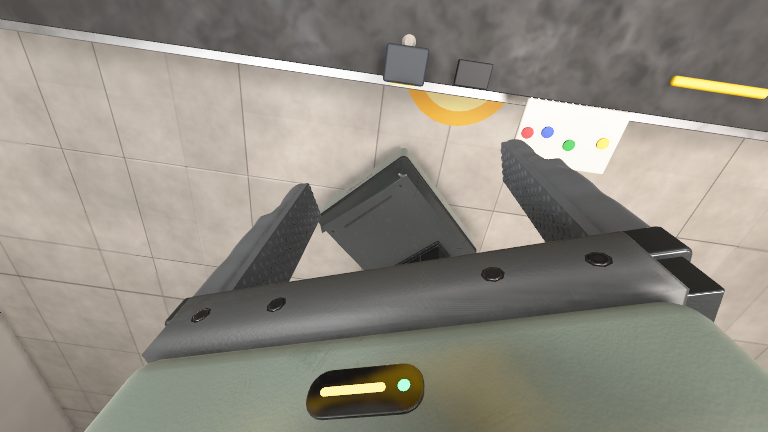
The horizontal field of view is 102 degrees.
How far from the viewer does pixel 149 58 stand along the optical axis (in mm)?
1290

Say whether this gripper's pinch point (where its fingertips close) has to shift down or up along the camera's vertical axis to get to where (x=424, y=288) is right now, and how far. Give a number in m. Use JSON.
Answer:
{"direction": "down", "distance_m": 0.036}

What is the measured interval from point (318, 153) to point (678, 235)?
1.771 meters

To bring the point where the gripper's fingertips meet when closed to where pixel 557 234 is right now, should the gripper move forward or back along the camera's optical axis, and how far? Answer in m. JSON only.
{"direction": "back", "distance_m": 0.074}

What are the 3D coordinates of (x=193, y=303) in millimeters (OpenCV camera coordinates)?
(-51, 23, 84)

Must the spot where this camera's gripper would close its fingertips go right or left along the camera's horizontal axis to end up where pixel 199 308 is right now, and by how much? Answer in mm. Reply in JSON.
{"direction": "left", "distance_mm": 60}

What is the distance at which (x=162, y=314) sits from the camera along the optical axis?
2.023 meters

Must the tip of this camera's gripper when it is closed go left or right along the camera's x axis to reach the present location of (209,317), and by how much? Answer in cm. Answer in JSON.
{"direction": "left", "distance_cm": 5.5}

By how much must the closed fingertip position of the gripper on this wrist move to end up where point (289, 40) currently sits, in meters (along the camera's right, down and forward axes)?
(-0.151, -0.238, 0.277)

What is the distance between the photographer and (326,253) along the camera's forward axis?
5.603ft

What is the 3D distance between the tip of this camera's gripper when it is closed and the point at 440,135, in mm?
1248

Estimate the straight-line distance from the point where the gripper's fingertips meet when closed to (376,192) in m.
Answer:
1.049

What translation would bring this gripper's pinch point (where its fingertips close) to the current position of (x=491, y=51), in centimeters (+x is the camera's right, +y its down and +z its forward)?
(14.3, -21.7, 26.8)

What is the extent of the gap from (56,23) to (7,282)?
2.503 metres

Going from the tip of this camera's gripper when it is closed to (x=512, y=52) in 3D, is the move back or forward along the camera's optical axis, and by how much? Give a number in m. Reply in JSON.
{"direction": "forward", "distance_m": 0.267}

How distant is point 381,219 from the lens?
1274 millimetres

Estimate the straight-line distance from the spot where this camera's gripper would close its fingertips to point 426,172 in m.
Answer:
1.292

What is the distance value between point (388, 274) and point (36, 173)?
2324 millimetres

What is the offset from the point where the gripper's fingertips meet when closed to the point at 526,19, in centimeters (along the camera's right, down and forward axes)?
(18.4, -25.0, 24.7)

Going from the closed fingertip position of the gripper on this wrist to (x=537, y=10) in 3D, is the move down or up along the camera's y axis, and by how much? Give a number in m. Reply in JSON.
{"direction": "up", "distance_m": 0.259}
